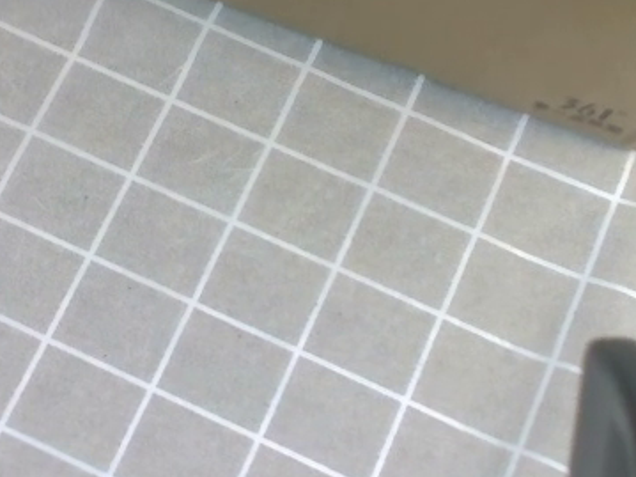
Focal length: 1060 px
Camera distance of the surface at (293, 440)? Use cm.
42.9 cm or so.

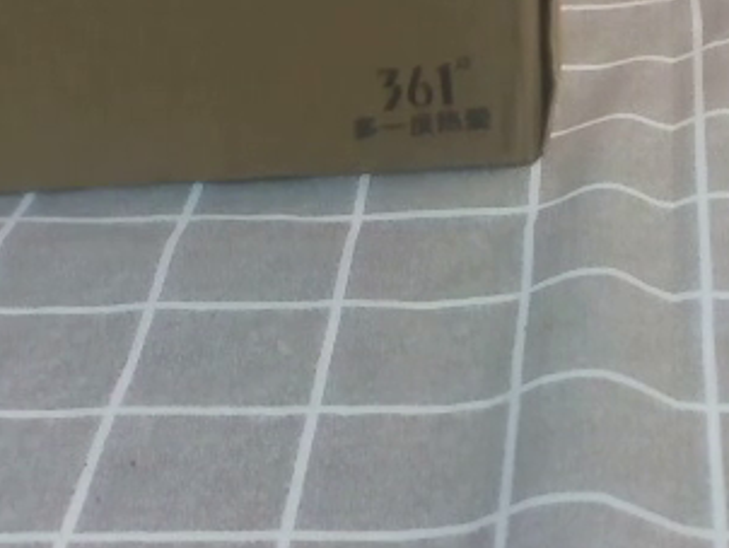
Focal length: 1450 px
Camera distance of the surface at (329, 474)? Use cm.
31.9 cm or so.

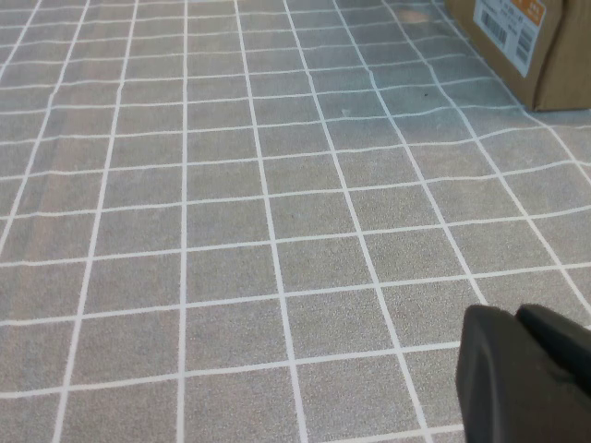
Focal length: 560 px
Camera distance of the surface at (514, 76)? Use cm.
40.9 cm or so.

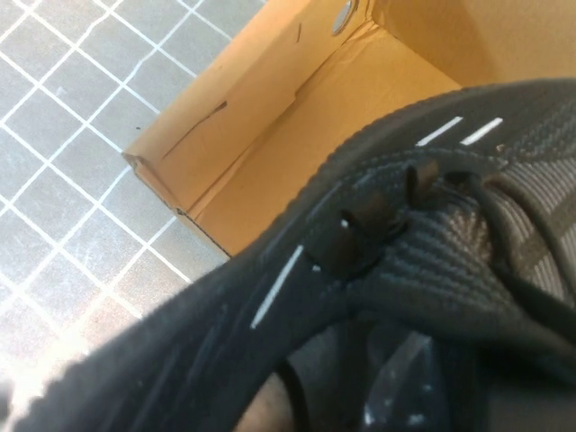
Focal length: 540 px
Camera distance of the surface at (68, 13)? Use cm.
41.0 cm or so.

